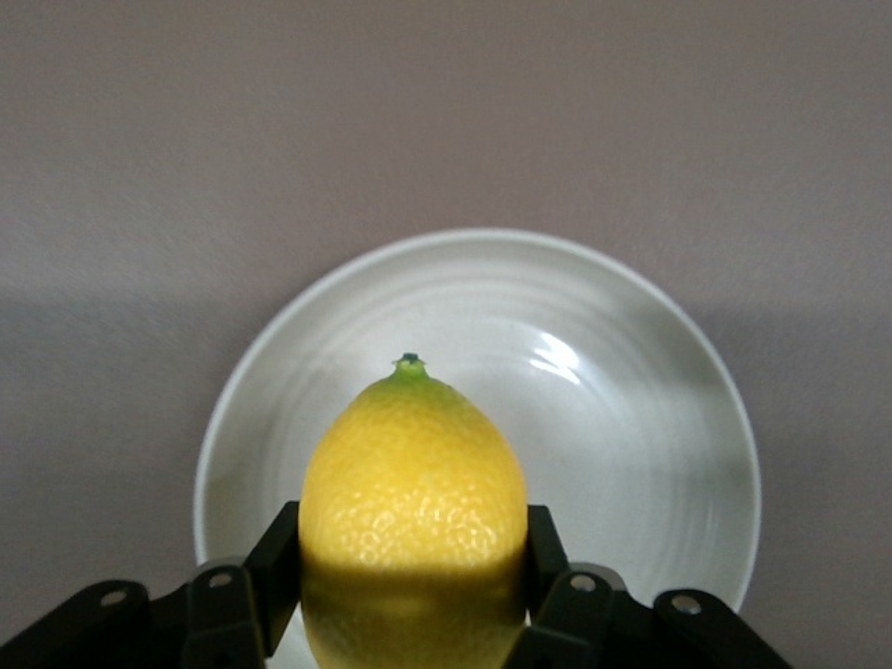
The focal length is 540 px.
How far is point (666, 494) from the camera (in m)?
0.20
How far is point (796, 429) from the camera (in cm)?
21.8
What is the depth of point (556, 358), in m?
0.20
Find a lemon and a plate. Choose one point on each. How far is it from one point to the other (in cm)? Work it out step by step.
Lemon: pixel (413, 523), depth ≈ 11.9 cm
Plate: pixel (611, 396), depth ≈ 20.1 cm
Offset in the image plane ≈ 7.1 cm
Depth offset = 20.1 - 11.9 = 8.2 cm
Distance = sqrt(offset in the image plane^2 + depth offset^2) = sqrt(7.1^2 + 8.2^2) = 10.8 cm
